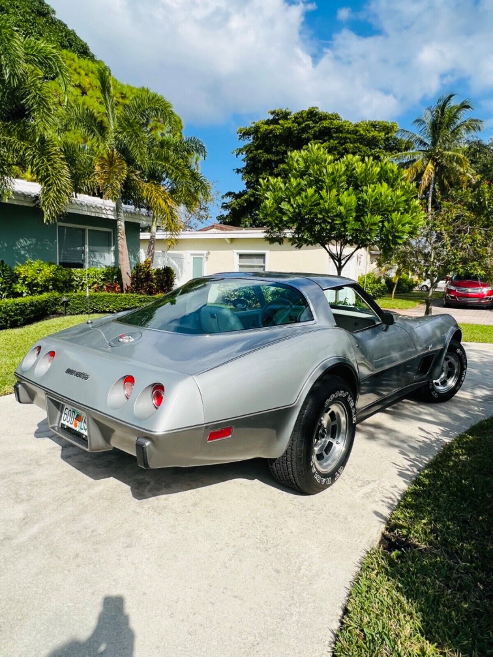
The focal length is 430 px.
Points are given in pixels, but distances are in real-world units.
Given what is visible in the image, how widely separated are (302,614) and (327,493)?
1.10 meters

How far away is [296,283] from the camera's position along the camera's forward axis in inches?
134

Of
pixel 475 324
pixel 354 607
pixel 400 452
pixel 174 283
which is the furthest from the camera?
pixel 174 283

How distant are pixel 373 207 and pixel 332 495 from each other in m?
7.42

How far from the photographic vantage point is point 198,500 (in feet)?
9.36

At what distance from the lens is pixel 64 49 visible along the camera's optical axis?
82.2 ft

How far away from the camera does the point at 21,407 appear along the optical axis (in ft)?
14.7

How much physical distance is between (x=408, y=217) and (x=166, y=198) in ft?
25.0

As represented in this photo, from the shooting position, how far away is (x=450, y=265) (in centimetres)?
981

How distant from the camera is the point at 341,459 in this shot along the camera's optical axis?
3.12 metres

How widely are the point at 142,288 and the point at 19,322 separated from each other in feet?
17.6

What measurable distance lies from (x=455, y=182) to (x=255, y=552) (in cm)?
2871

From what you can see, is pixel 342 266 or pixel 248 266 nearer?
pixel 342 266

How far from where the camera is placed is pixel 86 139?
1470 cm

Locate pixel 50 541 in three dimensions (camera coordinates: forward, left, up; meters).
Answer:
(2.39, 1.08, -1.18)

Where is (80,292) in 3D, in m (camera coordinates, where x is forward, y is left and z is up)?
(11.86, 4.55, 0.99)

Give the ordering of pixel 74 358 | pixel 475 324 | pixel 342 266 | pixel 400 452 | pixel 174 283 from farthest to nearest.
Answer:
1. pixel 174 283
2. pixel 475 324
3. pixel 342 266
4. pixel 400 452
5. pixel 74 358

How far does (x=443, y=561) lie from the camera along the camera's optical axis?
230 cm

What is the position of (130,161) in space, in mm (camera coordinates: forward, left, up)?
(13508, 3626, 5205)

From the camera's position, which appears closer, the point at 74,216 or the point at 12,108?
the point at 12,108

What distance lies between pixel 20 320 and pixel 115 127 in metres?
7.46

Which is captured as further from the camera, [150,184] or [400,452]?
[150,184]

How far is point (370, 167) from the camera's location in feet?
31.2
